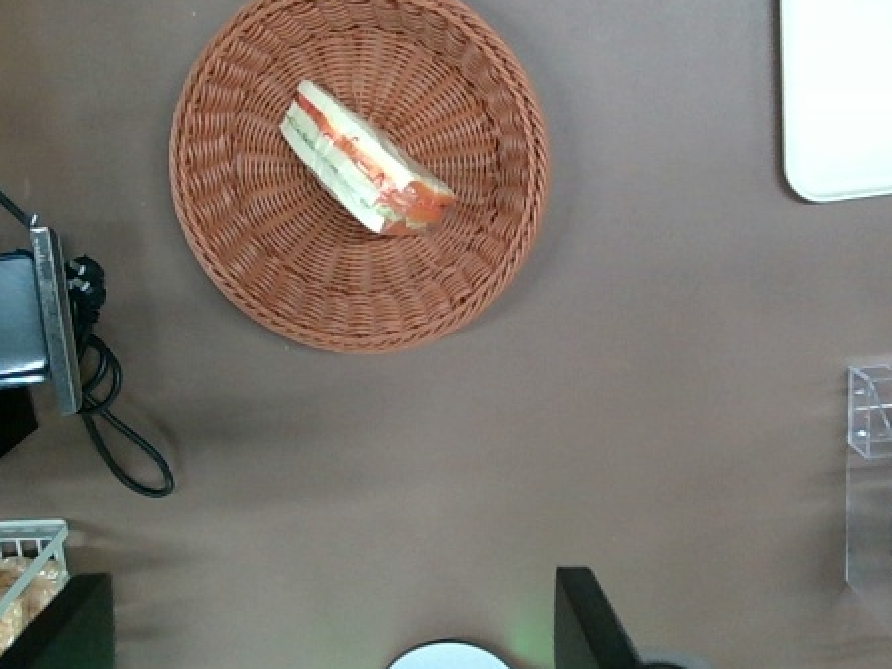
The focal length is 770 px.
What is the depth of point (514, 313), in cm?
68.5
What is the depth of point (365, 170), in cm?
54.1
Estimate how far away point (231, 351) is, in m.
0.692
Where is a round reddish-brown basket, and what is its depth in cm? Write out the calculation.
Pixel: (407, 56)
Edge pixels: (172, 162), (548, 162)
Size in the image = 548 - 172 = 376 px
True size ~ 29.1 cm
Depth = focal length * true size / size in the image = 770 * 29.1 / 376 = 59.6 cm
